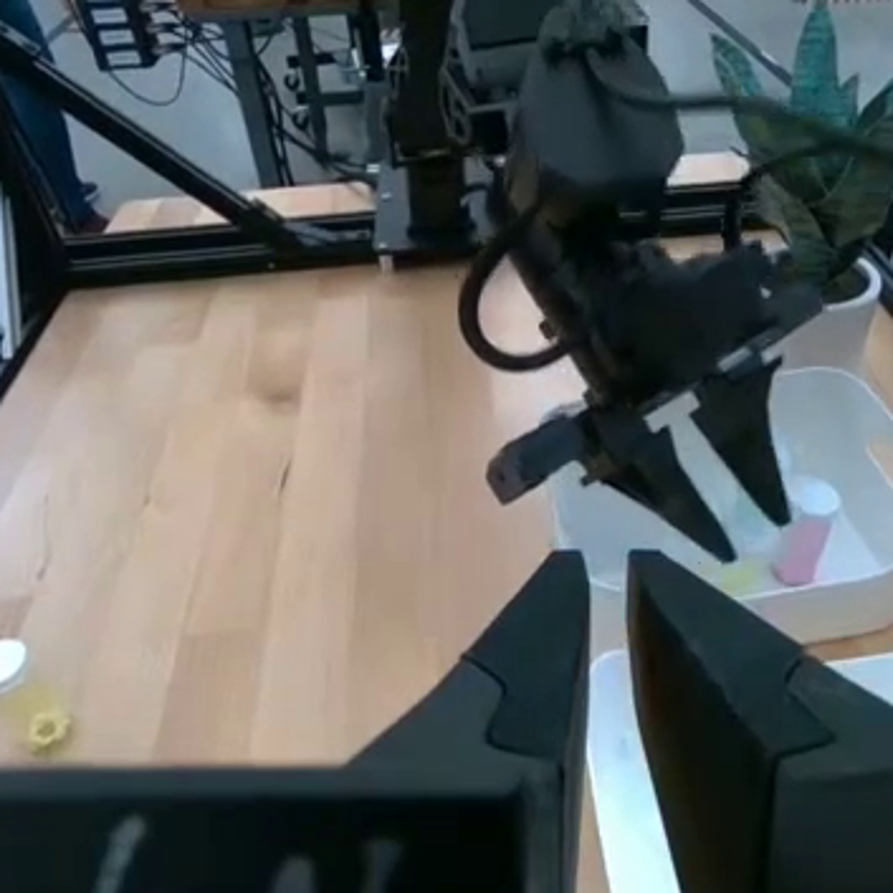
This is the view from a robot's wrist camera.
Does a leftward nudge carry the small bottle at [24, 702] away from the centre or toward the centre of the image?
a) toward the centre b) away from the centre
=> b
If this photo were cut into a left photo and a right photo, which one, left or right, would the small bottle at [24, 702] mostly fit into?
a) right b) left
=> b
